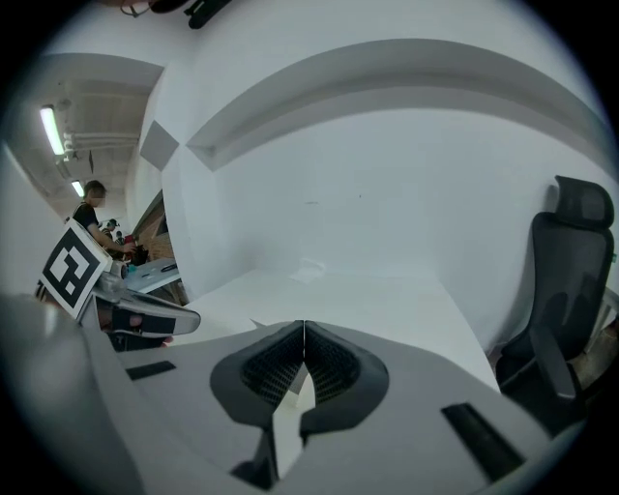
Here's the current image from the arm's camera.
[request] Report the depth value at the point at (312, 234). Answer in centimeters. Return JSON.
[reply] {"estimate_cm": 53.8}
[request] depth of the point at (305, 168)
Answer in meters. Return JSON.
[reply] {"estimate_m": 0.480}
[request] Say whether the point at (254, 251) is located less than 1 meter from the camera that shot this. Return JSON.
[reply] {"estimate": true}
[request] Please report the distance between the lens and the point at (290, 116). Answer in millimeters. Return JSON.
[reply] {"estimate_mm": 439}
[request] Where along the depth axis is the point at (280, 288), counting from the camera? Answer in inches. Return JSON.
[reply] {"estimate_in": 19.6}
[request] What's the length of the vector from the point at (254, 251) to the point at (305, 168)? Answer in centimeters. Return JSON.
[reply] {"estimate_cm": 44.4}
